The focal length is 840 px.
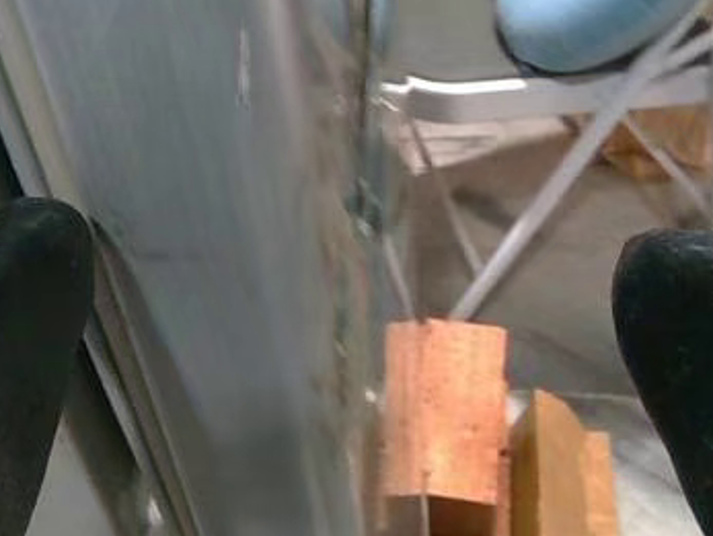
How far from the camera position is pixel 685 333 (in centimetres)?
8.9

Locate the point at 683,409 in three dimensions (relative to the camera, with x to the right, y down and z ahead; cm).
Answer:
(3.4, 1.5, 9.1)

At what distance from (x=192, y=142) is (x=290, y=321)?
31 mm

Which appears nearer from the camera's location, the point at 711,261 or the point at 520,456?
the point at 711,261

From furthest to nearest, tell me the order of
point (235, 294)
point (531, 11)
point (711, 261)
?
point (531, 11), point (235, 294), point (711, 261)

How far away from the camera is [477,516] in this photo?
729 millimetres

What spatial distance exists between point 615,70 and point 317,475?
2.407 ft

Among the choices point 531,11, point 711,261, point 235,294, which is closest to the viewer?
point 711,261

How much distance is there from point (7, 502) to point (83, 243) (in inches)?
1.09

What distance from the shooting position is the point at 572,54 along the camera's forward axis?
757mm

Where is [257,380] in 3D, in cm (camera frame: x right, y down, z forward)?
(-1.4, 1.6, 11.8)

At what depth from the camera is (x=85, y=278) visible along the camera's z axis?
0.296 feet

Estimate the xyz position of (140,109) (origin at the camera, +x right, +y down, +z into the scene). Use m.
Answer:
(-0.024, -0.018, 0.091)

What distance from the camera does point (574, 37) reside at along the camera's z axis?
74.4cm

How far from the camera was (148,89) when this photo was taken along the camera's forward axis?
0.089 m

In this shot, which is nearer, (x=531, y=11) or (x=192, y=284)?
(x=192, y=284)

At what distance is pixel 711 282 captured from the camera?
3.33 inches

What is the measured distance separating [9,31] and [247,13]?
0.026m

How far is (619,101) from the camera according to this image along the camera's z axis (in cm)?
80.6

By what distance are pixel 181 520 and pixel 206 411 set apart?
0.037 meters

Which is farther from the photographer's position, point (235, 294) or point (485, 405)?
point (485, 405)

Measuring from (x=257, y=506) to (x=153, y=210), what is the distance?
6.7 centimetres

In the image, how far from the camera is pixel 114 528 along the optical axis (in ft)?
0.491
